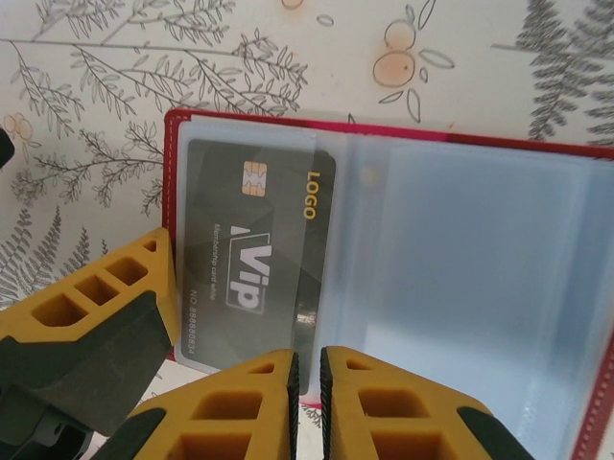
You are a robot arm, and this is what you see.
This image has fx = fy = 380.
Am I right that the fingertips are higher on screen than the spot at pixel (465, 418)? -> Yes.
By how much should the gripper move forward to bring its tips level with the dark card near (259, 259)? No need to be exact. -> 0.05 metres along the approach axis.
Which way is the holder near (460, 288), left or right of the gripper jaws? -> Pretty sure it's right.
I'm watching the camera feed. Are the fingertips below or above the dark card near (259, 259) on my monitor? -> In the image, the fingertips are below the dark card near (259, 259).
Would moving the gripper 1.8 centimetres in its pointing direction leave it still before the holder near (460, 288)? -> yes
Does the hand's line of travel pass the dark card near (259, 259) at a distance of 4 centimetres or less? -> yes
